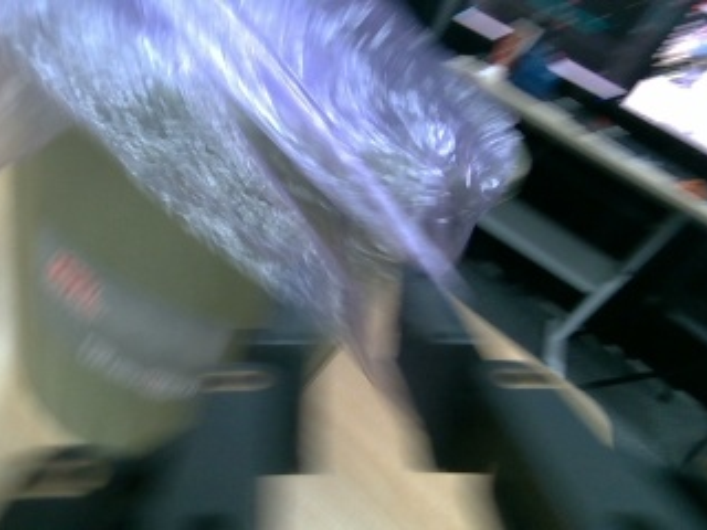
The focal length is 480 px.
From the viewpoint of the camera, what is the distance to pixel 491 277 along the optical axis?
216.2 centimetres

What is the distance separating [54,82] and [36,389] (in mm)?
182

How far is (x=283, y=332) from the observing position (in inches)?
2.95

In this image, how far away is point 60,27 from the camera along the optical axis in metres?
0.090

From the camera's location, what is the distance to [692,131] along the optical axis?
1.605 m

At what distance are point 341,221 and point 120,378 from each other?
131 millimetres

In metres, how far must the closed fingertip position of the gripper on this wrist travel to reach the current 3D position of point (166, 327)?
0.081

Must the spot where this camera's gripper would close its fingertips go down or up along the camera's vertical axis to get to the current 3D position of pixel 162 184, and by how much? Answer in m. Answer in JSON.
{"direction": "up", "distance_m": 0.023}

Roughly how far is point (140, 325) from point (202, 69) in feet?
0.329

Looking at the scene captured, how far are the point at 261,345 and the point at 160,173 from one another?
46mm

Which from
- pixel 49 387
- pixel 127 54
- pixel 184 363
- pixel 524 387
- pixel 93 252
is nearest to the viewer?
pixel 524 387

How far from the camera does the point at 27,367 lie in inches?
8.37

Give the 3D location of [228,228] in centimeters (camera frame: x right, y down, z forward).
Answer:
(-2.6, -0.8, 9.7)

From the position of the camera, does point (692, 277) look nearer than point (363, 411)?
No

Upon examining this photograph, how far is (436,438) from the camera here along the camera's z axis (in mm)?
78

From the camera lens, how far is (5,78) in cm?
9.0

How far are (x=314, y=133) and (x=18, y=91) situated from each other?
0.061m

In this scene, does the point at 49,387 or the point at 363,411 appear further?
the point at 363,411

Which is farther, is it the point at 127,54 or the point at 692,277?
the point at 692,277

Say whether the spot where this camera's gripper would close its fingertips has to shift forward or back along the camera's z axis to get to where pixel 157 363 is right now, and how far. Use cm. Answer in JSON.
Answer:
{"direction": "forward", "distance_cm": 6.0}

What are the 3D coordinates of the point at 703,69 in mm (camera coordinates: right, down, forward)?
(1052, -592, 1545)

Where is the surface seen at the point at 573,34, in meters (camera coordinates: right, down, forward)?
(0.714, -0.755, 1.631)

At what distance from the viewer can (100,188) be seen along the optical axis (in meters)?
0.134

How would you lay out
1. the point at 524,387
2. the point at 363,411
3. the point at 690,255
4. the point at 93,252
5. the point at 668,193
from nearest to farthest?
the point at 524,387 → the point at 93,252 → the point at 363,411 → the point at 668,193 → the point at 690,255

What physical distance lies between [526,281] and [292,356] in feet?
7.350

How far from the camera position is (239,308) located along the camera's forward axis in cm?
15.4

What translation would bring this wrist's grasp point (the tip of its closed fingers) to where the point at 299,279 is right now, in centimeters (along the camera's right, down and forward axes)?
(-1.0, -0.4, -1.4)
